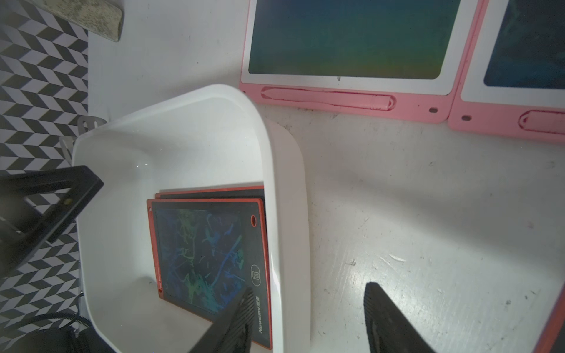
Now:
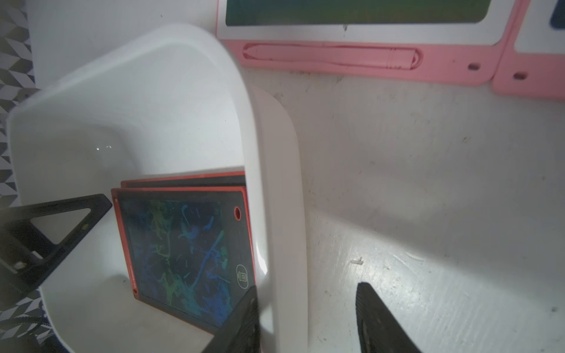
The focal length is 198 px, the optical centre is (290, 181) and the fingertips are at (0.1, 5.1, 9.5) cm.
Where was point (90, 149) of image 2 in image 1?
[132, 167]
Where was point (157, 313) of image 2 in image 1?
[179, 311]
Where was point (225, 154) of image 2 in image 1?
[244, 172]
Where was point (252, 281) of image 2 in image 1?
[265, 279]
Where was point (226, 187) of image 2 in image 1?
[245, 199]
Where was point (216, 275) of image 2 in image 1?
[233, 274]
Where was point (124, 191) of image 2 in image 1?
[158, 201]
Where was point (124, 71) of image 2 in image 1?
[173, 113]
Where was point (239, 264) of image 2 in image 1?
[253, 264]
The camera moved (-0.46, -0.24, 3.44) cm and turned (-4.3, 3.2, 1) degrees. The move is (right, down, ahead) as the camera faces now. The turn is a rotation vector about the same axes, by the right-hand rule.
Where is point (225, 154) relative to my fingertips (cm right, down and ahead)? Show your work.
Same point in image 1: (244, 172)
Lens distortion: small
Corrected for the turn = (244, 172) rotated by (4.3, -3.2, -1) degrees = (232, 158)
Shift in x = 232 - 225 = 7 px, too small to triangulate
Depth by eye: about 16.0 cm
Right of the camera: about -5.3 cm
Down from the camera: about -2.0 cm
From the fingertips = (right, down, depth) - fingertips = (-5.3, -2.0, 16.0) - (0.1, 5.1, 9.5) = (-5.4, -7.1, 6.5) cm
Between the fingers? no
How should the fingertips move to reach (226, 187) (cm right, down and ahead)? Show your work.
Same point in image 1: (245, 199)
Lens distortion: small
Corrected for the turn = (245, 199) rotated by (4.3, -3.2, -1) degrees = (234, 185)
Shift in x = 234 - 226 = 8 px, too small to triangulate
Depth by eye: about 14.7 cm
Right of the camera = (x - centre x) * depth / focal length = (226 - 290) * 14.7 / 198 = -4.8 cm
Down from the camera = (y - centre y) * depth / focal length = (187 - 181) * 14.7 / 198 = 0.4 cm
From the fingertips = (right, down, depth) - fingertips = (-4.8, 0.4, 14.7) - (0.1, 5.1, 9.5) = (-4.9, -4.7, 5.2) cm
Between the fingers? no
